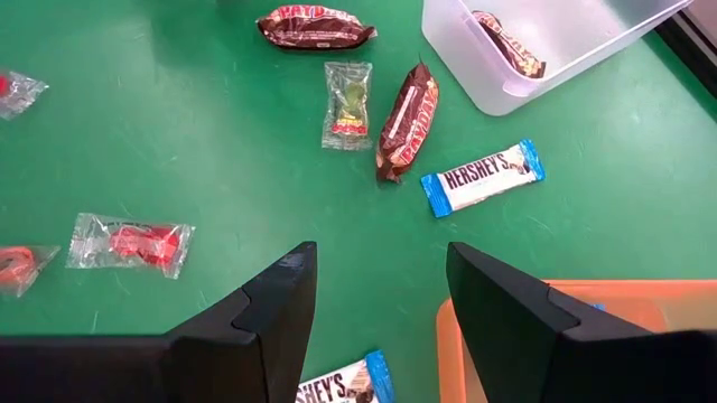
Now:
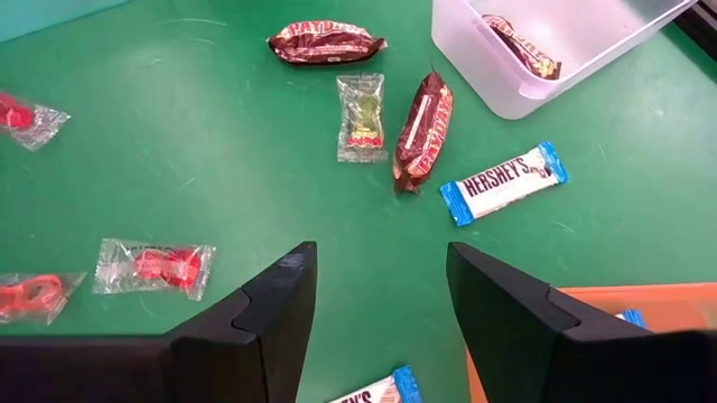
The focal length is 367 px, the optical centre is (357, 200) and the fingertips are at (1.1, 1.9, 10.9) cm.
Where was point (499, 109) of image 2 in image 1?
[483, 104]
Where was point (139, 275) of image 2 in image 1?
[115, 251]
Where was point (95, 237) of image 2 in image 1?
[71, 211]
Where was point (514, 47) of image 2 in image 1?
[501, 44]
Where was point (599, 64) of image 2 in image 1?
[583, 66]
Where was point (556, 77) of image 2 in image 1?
[540, 77]
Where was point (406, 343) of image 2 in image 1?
[379, 329]
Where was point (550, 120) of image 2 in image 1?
[532, 118]
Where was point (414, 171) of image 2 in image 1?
[396, 161]
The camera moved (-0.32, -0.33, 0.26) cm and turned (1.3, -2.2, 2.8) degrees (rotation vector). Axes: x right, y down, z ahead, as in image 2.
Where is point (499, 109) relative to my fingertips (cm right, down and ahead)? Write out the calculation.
In image 1: (483, 104)
Lens distortion: small
Corrected for the turn = (483, 104) rotated by (-1.3, 2.2, -2.8) degrees = (493, 105)
Disparity in x = 493 - 499 = -6 px, too small to triangulate
Depth by eye ~ 28.1 cm
Right of the camera = (x - centre x) * depth / focal length = (499 - 357) * 28.1 / 367 = 10.9 cm
Down from the camera = (y - centre y) * depth / focal length = (109 - 200) * 28.1 / 367 = -7.0 cm
Offset = (right, down, depth) - fingertips = (10.9, -7.0, 28.1) - (1.1, 1.9, 10.9) = (9.8, -8.9, 17.2) cm
Between the fingers? no
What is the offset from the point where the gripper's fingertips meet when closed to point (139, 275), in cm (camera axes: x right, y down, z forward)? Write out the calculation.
In image 1: (115, 251)
Lens distortion: small
Corrected for the turn = (115, 251) rotated by (-1.3, 2.2, -2.8) degrees = (137, 269)
Disparity in y = 269 - 275 = -6 px, too small to triangulate
Depth by eye ~ 25.2 cm
Right of the camera ~ -15.1 cm
Down from the camera ~ 5.3 cm
Offset = (right, down, depth) - fingertips = (-15.1, 5.3, 25.2) - (1.1, 1.9, 10.9) = (-16.2, 3.4, 14.3) cm
Between the fingers? no
